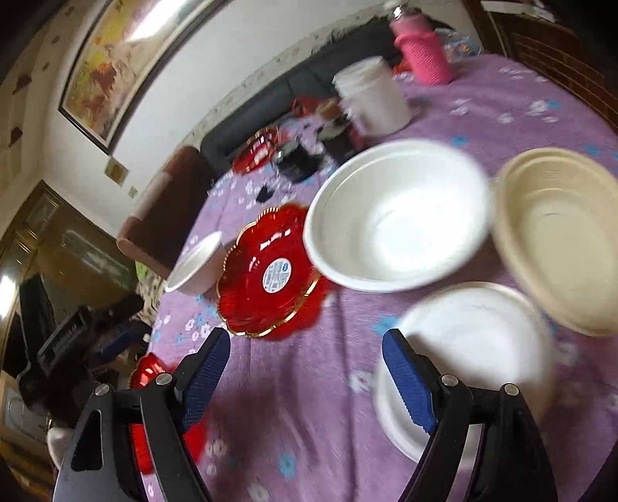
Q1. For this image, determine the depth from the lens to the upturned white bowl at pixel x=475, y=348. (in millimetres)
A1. ~91mm

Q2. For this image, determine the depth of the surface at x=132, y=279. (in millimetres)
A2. ~2705mm

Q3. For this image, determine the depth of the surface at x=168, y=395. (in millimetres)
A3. ~67mm

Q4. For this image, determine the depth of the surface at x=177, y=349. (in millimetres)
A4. ~339mm

